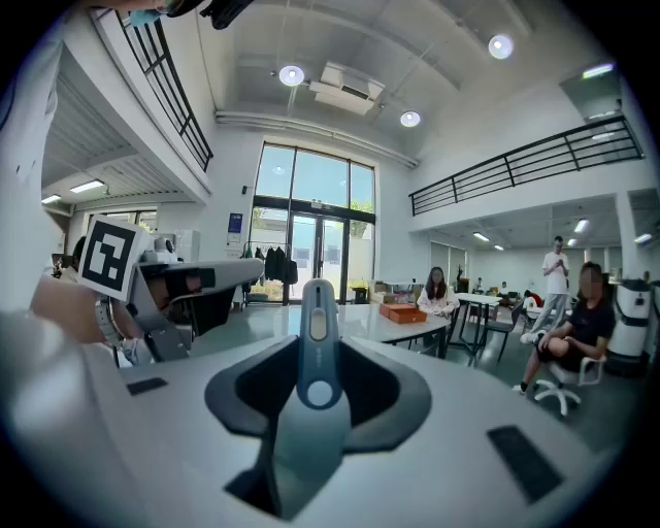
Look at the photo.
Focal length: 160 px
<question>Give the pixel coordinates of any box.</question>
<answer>column 402, row 311</answer>
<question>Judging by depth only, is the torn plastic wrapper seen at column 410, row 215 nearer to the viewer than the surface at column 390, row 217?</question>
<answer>Torn plastic wrapper not visible</answer>
